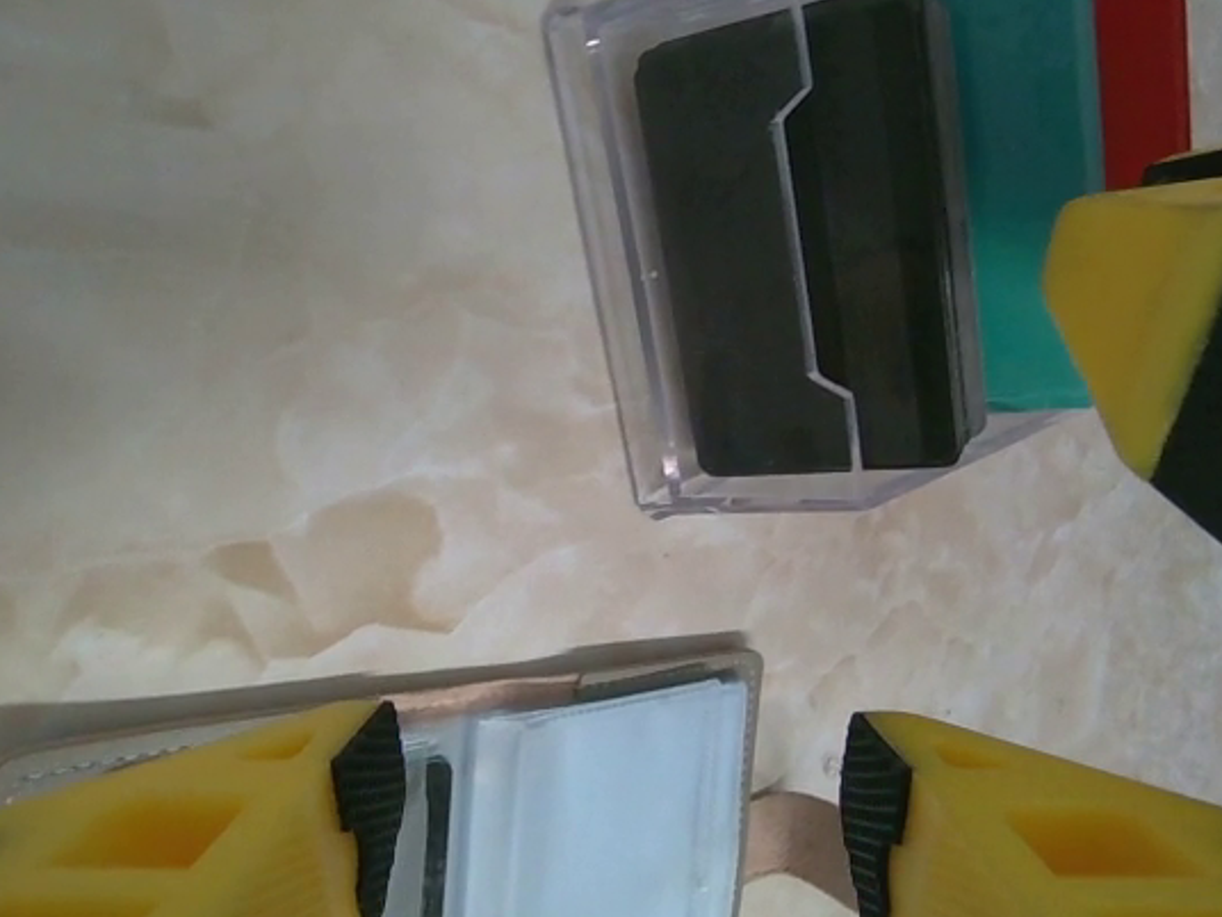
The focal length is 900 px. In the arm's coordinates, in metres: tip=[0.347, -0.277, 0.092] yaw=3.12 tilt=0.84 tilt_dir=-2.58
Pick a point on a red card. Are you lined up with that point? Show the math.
Red card: at (1141, 7)
Where the gripper would land if lowered vertically: (309, 615)
Offset right in the image ≈ 0.145 m
Offset up in the image ≈ 0.119 m
Image right, in the arm's axes = (cos(yaw), sin(yaw)) = (cos(3.12), sin(3.12)) = (-1.000, 0.022)
Image up, in the arm's axes = (-sin(yaw), cos(yaw)) = (-0.022, -1.000)
Move = offset right × image right + offset up × image up = 0.145 × (-1.000, 0.022) + 0.119 × (-0.022, -1.000) = (-0.148, -0.116) m
Goal = tip + move = (0.347, -0.277) + (-0.148, -0.116) = (0.199, -0.393) m
Length of the move = √((-0.148)² + (-0.116)²) = 0.188 m
Lined up (within 0.02 m)? 0.188 ≥ 0.02, so no
